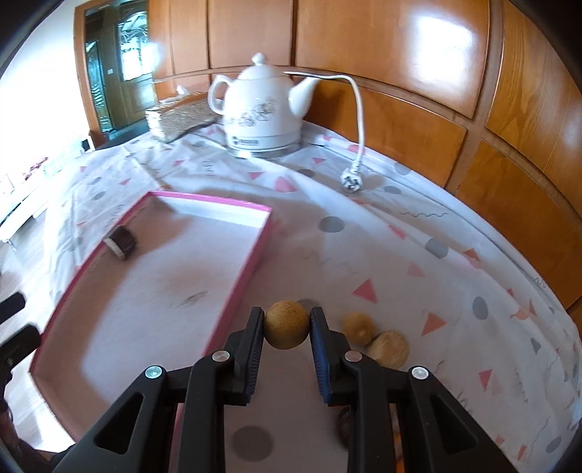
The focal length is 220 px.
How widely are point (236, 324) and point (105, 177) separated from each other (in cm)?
48.0

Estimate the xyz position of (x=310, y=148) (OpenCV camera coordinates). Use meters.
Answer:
(0.047, -0.201, 0.395)

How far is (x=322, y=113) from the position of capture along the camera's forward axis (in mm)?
387

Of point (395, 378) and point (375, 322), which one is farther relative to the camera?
point (375, 322)

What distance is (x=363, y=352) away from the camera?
6.53 inches

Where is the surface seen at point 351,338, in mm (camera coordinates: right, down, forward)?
(53, 68, 165)

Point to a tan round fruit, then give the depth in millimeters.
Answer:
[286, 325], 105 millimeters

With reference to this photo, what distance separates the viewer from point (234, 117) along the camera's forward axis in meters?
0.324

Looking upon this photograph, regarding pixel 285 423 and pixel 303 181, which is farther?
pixel 303 181

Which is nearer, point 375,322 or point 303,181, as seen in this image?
point 375,322

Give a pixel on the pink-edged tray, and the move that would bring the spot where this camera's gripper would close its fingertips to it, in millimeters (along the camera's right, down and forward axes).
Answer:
(251, 254), offset (-31, -35, 63)

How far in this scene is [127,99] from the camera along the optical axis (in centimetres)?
237.4

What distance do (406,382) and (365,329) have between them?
0.103 meters

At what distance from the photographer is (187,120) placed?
18.13 inches

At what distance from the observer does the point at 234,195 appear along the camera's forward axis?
0.287 m

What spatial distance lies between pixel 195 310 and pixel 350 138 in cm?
39.5

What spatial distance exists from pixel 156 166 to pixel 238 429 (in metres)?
0.452

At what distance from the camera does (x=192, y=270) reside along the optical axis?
0.690ft

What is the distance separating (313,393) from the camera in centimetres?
14.5
